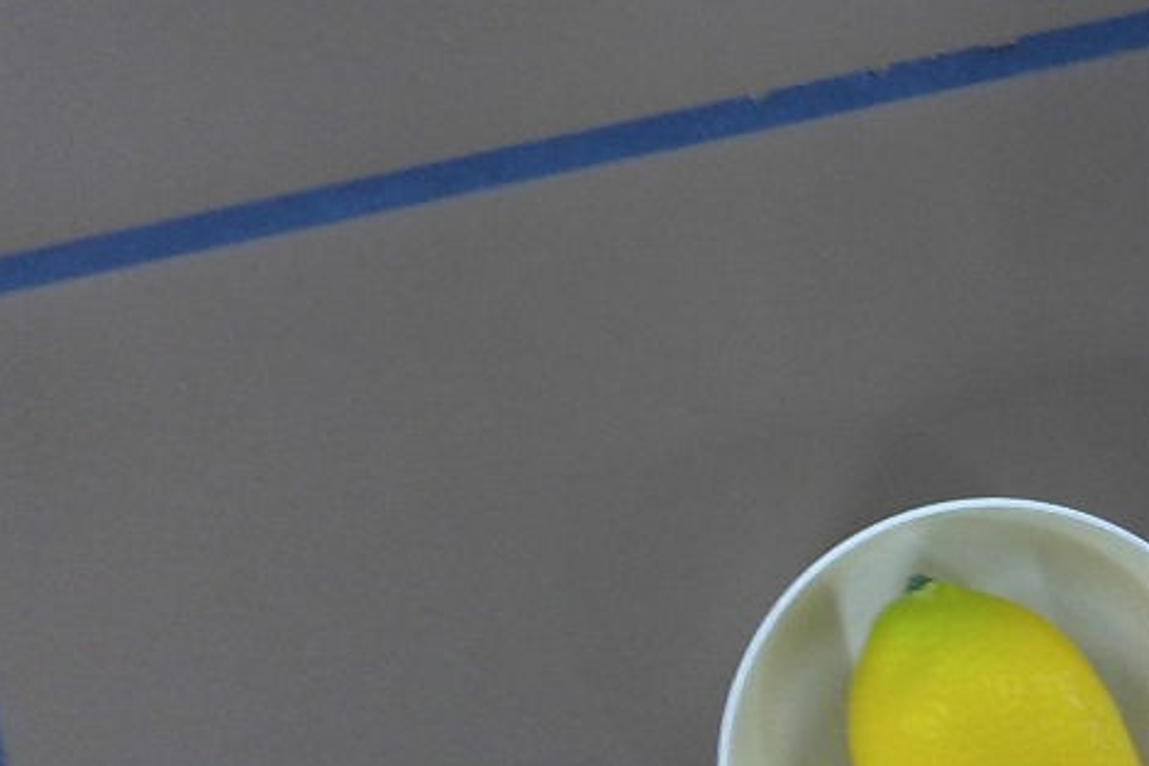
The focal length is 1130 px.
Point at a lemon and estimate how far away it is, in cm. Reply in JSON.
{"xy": [994, 757], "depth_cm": 23.5}
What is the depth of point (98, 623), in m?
0.293
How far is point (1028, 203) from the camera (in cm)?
29.0
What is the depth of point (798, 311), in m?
0.291
